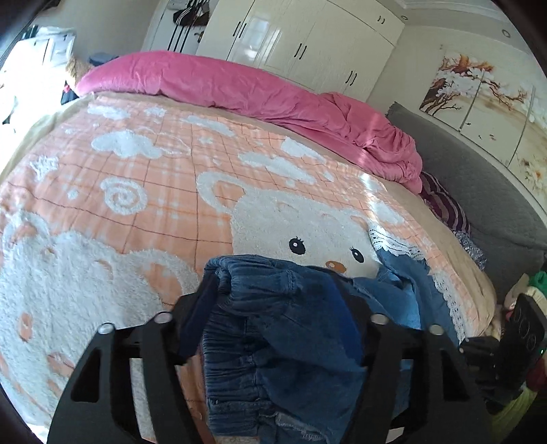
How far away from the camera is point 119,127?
30.6 centimetres

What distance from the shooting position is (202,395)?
4.32 inches

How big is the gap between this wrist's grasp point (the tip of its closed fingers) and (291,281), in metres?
0.015

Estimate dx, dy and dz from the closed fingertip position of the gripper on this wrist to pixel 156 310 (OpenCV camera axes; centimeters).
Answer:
(-9.2, 3.4, 1.0)

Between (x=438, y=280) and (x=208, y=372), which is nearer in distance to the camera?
(x=208, y=372)

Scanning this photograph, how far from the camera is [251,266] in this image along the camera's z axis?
0.443ft

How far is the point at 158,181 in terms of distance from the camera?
253 millimetres

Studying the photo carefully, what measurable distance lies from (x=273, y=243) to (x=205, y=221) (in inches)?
3.48

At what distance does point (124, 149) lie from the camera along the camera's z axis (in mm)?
269

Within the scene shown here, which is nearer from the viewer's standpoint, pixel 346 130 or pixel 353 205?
pixel 353 205

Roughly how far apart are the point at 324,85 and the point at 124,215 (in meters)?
2.876

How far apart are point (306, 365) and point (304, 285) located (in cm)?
6.3

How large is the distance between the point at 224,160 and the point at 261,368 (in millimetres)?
344

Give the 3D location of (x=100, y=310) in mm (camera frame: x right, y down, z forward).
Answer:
(-134, 68, 113)

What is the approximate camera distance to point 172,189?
0.255 m

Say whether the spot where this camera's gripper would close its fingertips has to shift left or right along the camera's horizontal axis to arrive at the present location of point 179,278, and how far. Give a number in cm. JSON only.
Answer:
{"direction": "left", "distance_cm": 8.3}

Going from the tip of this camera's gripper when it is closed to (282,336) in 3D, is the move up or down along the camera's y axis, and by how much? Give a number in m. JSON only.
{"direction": "down", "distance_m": 0.041}

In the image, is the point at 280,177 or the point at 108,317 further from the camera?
the point at 280,177

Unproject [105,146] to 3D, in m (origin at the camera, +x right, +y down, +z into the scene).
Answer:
(-0.281, -0.133, 0.253)

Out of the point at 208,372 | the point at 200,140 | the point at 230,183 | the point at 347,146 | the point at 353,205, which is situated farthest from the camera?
the point at 347,146

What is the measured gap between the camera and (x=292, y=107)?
2.426ft

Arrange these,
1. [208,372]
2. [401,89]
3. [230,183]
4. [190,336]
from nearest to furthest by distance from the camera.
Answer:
[190,336]
[208,372]
[230,183]
[401,89]

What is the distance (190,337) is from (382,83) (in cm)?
324.8

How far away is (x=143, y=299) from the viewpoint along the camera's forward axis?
141 millimetres

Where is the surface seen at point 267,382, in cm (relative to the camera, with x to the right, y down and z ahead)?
(-0.2, 10.6, 11.2)

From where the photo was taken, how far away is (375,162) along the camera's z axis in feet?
2.765

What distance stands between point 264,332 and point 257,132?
52.8 centimetres
